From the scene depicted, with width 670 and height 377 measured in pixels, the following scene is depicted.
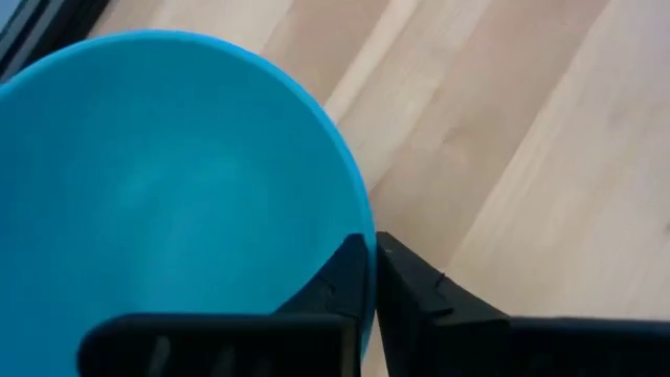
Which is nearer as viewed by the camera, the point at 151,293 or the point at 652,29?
the point at 151,293

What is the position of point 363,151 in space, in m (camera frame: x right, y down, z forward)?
(0.013, -0.021, 0.174)

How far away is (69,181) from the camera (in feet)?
0.420

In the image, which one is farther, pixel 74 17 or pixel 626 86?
pixel 74 17

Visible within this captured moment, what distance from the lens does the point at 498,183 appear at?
165mm

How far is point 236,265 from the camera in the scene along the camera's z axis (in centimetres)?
14.1

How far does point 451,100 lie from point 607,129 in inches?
2.96

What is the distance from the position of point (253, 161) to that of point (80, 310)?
0.089 m

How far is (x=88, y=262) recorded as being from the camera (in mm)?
134

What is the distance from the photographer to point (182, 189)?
142mm

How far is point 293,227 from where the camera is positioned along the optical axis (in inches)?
5.38

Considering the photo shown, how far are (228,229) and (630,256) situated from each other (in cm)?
18.2

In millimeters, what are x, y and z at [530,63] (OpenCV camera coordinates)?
(97, -65, 169)

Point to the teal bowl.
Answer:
[179,199]

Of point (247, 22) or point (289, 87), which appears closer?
point (289, 87)

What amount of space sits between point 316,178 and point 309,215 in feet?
0.052

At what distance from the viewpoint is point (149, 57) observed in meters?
0.112

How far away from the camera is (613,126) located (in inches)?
6.37
